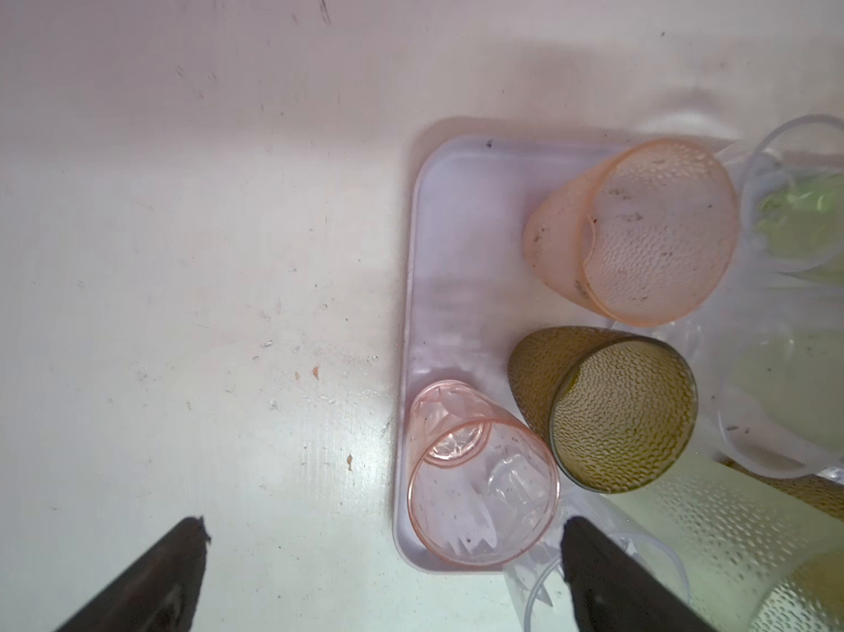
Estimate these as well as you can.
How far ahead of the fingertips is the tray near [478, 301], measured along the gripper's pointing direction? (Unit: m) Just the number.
0.159
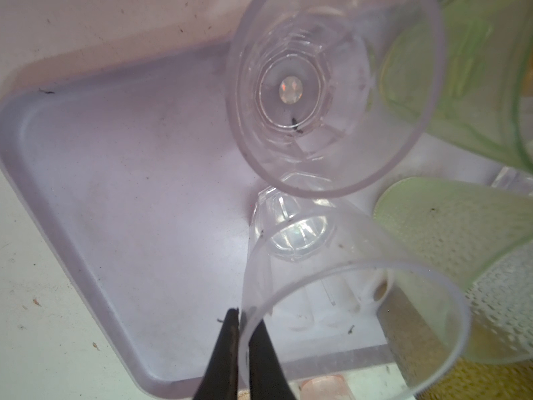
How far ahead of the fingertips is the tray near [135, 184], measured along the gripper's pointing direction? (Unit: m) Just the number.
0.076
